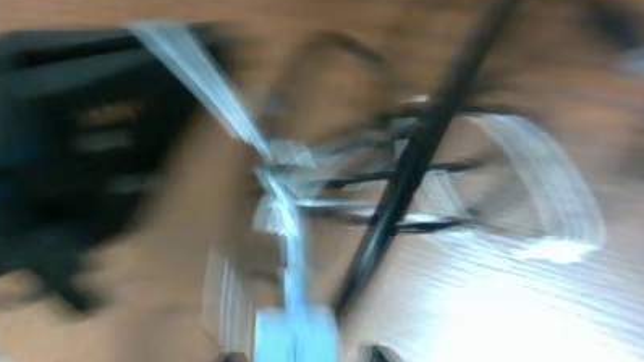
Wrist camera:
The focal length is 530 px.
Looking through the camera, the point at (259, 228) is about 15.3 in away.
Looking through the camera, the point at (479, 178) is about 11.3 in away.
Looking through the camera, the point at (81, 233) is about 6.5 in away.
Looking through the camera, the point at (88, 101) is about 6.1 in away.
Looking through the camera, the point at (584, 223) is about 10.2 in away.
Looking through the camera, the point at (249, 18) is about 14.7 in away.
